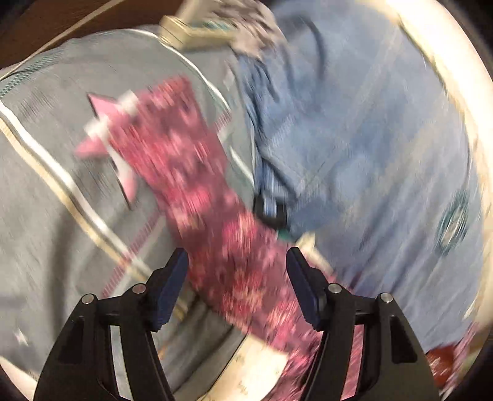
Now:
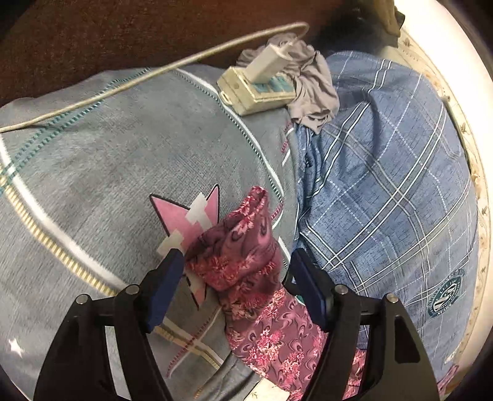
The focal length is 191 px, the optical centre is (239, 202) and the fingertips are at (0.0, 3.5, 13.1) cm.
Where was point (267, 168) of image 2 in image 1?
[207, 85]
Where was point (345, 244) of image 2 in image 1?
[318, 162]
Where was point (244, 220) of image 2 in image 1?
[161, 95]
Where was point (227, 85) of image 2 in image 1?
[166, 30]
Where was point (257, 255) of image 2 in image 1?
[184, 136]
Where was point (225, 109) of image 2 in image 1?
[163, 46]
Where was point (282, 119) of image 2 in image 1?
[226, 54]
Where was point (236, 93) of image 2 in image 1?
[173, 34]
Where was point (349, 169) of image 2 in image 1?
[298, 79]
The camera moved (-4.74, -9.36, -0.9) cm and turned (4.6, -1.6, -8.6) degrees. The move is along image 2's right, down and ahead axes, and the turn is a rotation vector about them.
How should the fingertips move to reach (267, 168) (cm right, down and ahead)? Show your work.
Match in image 1: (207, 85)
Lens distortion: too large to triangulate
Depth by eye ≈ 22.1 cm
Right of the camera = (x - centre x) × depth / focal length = (267 - 239) × 22.1 / 191 = 3.2 cm
Down from the camera = (y - centre y) × depth / focal length = (168 - 202) × 22.1 / 191 = -3.9 cm
From the fingertips = (right, down, depth) - fingertips = (3.2, -3.9, 22.1) - (0.0, 3.5, 13.1) = (3.2, -7.4, 9.0) cm
Between the fingers? no
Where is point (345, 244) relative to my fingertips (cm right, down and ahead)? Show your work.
Match in image 1: (318, 162)
Lens distortion: too large to triangulate
Depth by eye ≈ 30.3 cm
Right of the camera ≈ 19.4 cm
Down from the camera ≈ 7.7 cm
From the fingertips = (right, down, depth) - fingertips = (19.4, 7.7, 30.3) - (0.0, 3.5, 13.1) = (19.4, 4.2, 17.2) cm
Between the fingers? no
